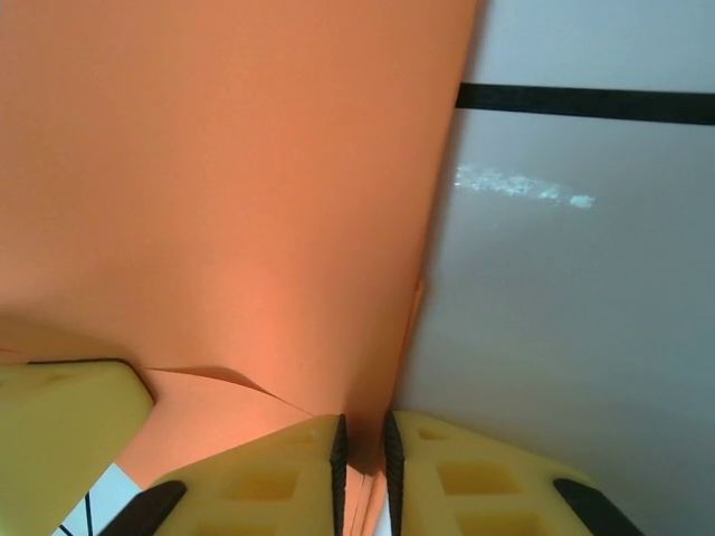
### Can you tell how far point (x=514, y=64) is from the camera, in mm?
I'd say 68 mm.

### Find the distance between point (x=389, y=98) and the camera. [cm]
It's roughly 7.2 cm from the lens.

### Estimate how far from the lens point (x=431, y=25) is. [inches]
Somewhere near 2.6 in.

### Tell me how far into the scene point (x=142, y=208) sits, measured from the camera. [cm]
Somewhere near 9.7 cm.

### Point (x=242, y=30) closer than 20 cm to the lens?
Yes

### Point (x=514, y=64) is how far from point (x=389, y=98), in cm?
Approximately 2.0 cm.

